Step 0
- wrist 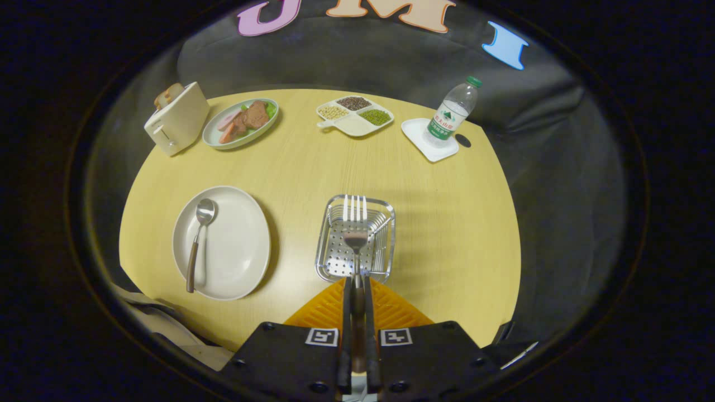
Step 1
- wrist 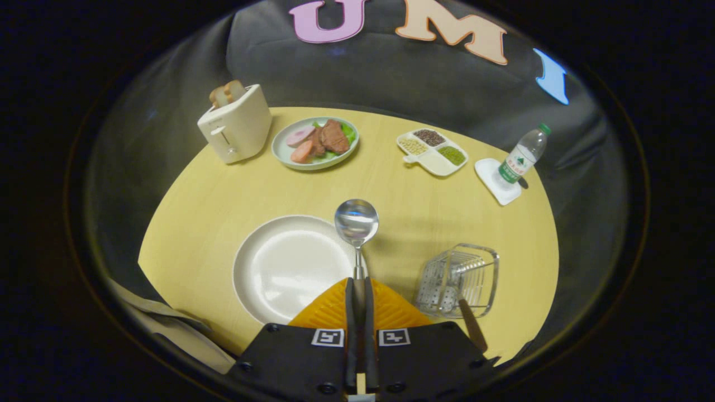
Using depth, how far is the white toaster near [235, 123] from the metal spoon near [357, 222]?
approx. 35.4 cm

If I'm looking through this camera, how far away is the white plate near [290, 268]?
approx. 25.5 cm

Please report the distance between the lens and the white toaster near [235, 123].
approx. 27.5 cm

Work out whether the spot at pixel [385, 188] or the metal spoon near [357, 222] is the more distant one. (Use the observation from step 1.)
the spot at pixel [385, 188]

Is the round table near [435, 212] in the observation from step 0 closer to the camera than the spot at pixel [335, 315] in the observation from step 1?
nope

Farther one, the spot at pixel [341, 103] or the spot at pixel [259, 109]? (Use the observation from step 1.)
the spot at pixel [341, 103]

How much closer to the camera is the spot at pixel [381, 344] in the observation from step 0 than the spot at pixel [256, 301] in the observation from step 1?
16.0 cm

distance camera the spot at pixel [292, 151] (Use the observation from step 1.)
approx. 39.9 cm

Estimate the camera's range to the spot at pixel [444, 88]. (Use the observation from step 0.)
approx. 41.7 cm

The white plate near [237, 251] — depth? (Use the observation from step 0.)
approx. 24.2 cm

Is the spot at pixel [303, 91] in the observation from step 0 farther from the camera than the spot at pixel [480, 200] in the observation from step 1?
yep

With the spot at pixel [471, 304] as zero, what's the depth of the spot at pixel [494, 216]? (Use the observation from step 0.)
approx. 7.7 cm

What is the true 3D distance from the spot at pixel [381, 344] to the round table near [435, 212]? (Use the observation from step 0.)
approx. 30.5 cm

